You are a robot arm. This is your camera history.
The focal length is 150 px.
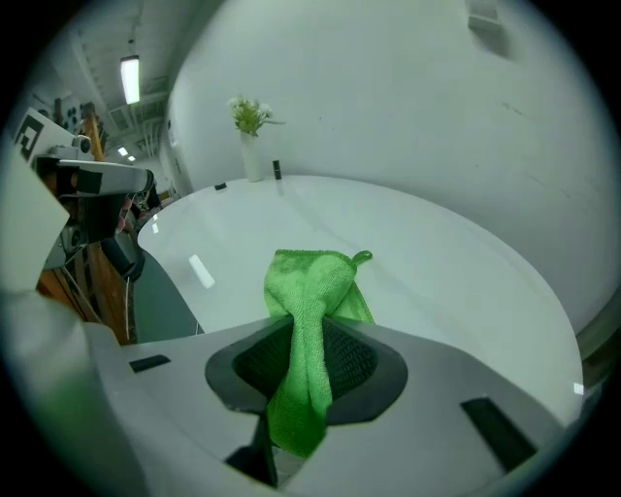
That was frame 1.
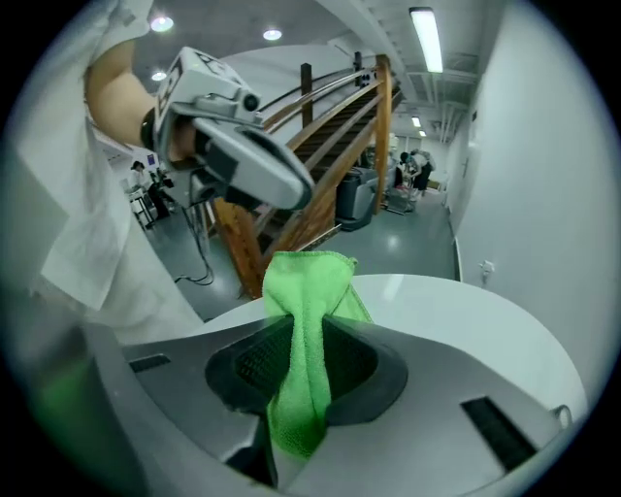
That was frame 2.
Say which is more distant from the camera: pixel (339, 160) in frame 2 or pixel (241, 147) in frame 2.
Pixel (339, 160) in frame 2
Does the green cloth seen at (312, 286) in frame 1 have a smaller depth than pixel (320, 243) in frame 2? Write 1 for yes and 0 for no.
1
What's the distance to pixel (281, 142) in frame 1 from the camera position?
22.2 inches
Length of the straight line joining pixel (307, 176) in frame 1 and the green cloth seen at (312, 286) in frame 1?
21.2 inches
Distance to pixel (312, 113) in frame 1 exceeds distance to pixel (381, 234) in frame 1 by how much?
7.8 inches
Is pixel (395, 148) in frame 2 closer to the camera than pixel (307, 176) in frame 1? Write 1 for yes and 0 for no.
0
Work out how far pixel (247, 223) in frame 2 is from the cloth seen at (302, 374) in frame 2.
28.1 inches
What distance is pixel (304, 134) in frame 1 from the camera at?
19.2 inches
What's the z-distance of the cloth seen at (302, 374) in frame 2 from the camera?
3.7 inches
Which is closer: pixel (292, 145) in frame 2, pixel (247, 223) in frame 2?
Pixel (247, 223) in frame 2
